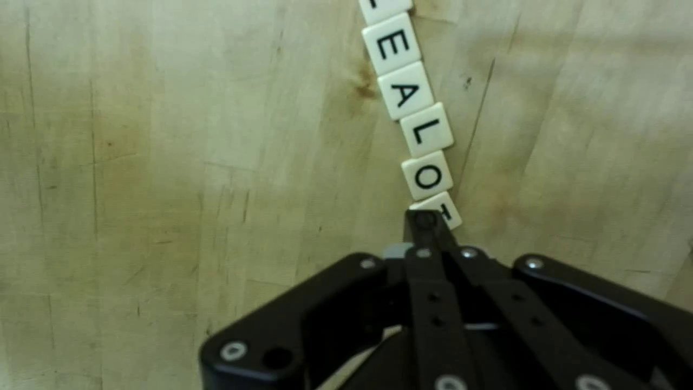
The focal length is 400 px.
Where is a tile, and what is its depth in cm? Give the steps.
Location: (405, 88)
Endpoints: (384, 100), (428, 82)
Span in pixels = sqrt((428 - 384)^2 + (100 - 82)^2) = 48 px
Physical span: about 1.9 cm
Depth = focal length * physical span / span in pixels = 400 * 1.9 / 48 = 15.8 cm
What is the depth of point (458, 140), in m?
0.17
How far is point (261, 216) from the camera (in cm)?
18.3
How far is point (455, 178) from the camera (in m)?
0.18
